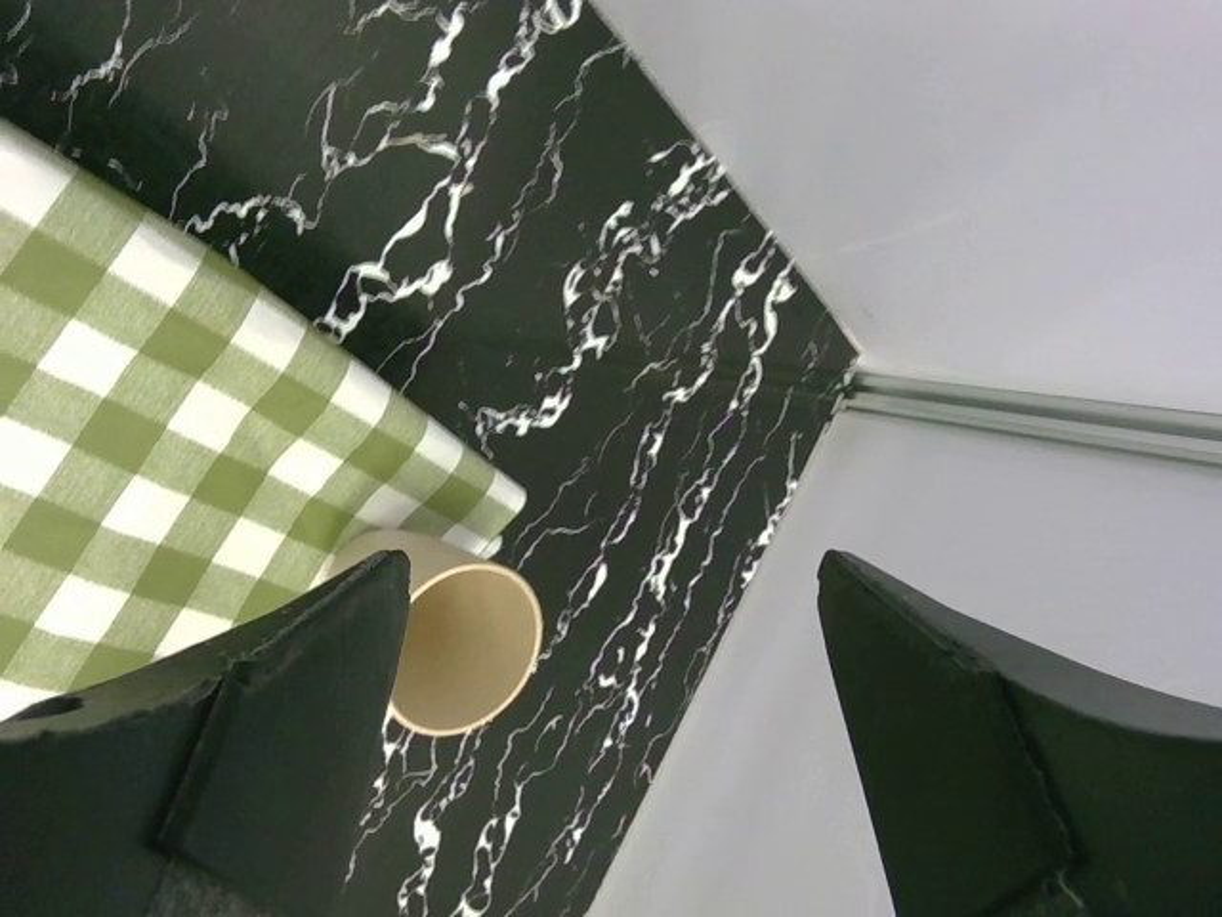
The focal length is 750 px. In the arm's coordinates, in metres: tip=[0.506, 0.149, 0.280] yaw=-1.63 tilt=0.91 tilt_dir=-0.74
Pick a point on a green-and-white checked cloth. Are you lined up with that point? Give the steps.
Green-and-white checked cloth: at (197, 447)
Spot straight below the gripper: (267, 423)
Error right in the picture ≈ -0.029 m
Error up in the picture ≈ -0.009 m
Picture right, in the arm's axes = (cos(yaw), sin(yaw)) = (cos(-1.63), sin(-1.63)) = (-0.059, -0.998)
Picture up, in the arm's axes = (-sin(yaw), cos(yaw)) = (0.998, -0.059)
Move = error right * picture right + error up * picture up = -0.029 * (-0.059, -0.998) + (-0.009) * (0.998, -0.059) = (-0.007, 0.029) m
New position = tip + move = (0.506, 0.149) + (-0.007, 0.029) = (0.499, 0.178) m
Length of the move = sqrt((-0.007)^2 + 0.029^2) = 0.030 m
Lined up (within 0.02 m)? 0.030 >= 0.02, so no
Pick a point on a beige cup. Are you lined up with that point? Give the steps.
Beige cup: at (472, 639)
Spot straight below the gripper: (267, 423)
Error right in the picture ≈ 0.071 m
Error up in the picture ≈ -0.108 m
Picture right, in the arm's axes = (cos(yaw), sin(yaw)) = (cos(-1.63), sin(-1.63)) = (-0.059, -0.998)
Picture up, in the arm's axes = (-sin(yaw), cos(yaw)) = (0.998, -0.059)
Move = error right * picture right + error up * picture up = 0.071 * (-0.059, -0.998) + (-0.108) * (0.998, -0.059) = (-0.112, -0.064) m
New position = tip + move = (0.506, 0.149) + (-0.112, -0.064) = (0.394, 0.085) m
Length of the move = sqrt((-0.112)^2 + (-0.064)^2) = 0.129 m
Lined up (within 0.02 m)? 0.129 >= 0.02, so no
